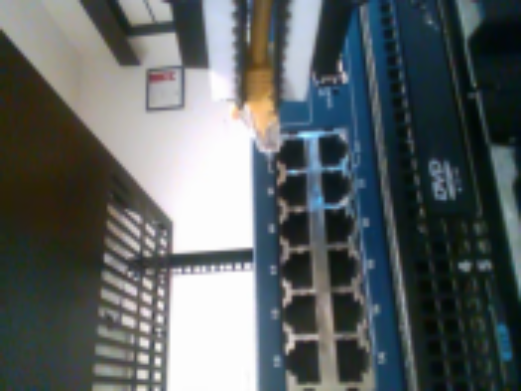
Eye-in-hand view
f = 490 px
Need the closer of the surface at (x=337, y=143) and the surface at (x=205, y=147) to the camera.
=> surface at (x=337, y=143)
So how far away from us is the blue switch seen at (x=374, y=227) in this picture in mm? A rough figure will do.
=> 165
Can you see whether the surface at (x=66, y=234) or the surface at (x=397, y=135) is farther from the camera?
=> surface at (x=66, y=234)
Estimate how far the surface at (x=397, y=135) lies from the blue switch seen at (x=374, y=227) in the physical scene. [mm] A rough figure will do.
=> 32
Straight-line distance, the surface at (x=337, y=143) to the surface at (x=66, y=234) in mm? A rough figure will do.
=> 245
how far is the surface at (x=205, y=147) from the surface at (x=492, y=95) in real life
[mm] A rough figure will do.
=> 3302
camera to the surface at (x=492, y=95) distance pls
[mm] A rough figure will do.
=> 164
